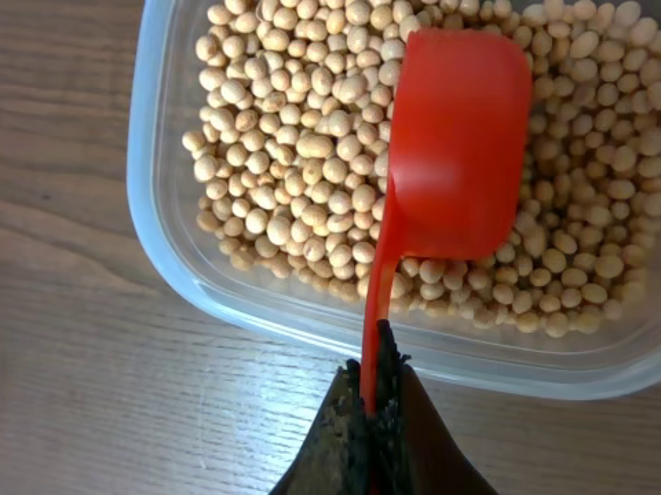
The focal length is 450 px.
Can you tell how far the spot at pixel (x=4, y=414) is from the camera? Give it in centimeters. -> 24.8 centimeters
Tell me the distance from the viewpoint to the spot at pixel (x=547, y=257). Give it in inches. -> 4.8 inches
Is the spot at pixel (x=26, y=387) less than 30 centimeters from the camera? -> yes
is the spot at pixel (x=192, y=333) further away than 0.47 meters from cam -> no
